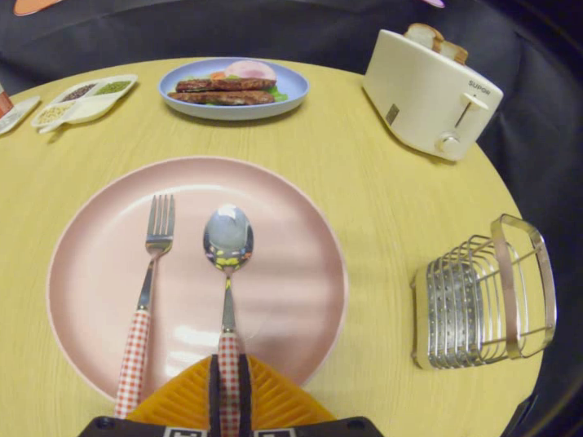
The distance separating the spoon at (227, 250) and the divided dish at (86, 102) is roughly 0.349m.
Looking through the camera, the divided dish at (86, 102) is about 0.259m away.
distance from the spot at pixel (302, 381) to the fork at (149, 273) is roughly 0.126m
The front-to-back separation from the fork at (149, 273) back to the pink plate at (281, 216) is 0.047m.
Measured point to point, the spot at pixel (223, 90) and the pink plate at (281, 216) are 0.214m apart.
The estimated depth of the spoon at (227, 250) from the camera is 0.174m.
The camera is separated from the white toaster at (427, 94) by 0.247m.
